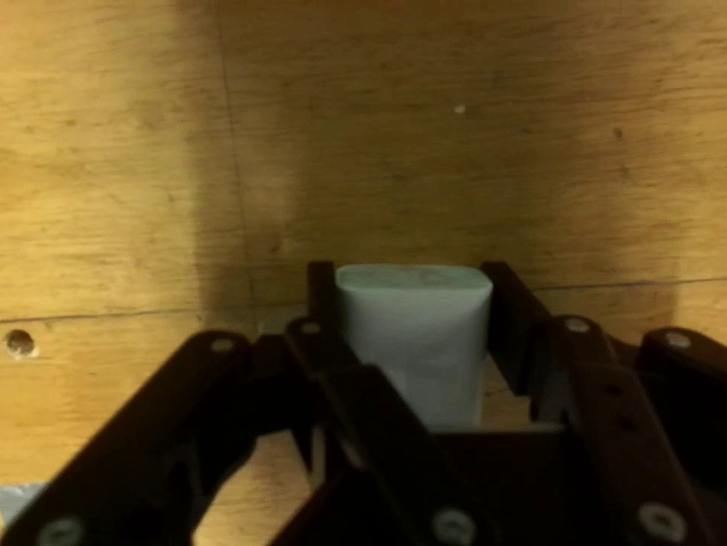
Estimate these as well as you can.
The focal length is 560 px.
Distance of the spot at pixel x=463, y=273 from camera < 30 cm?
Answer: Yes.
Guess how far the spot at pixel x=400, y=387 is from the lens. A rough figure will do.
Answer: The camera is separated from the spot at pixel x=400, y=387 by 15 cm.
7 cm — is the spot at pixel x=673, y=47 closer than that to the camera?
Answer: No.
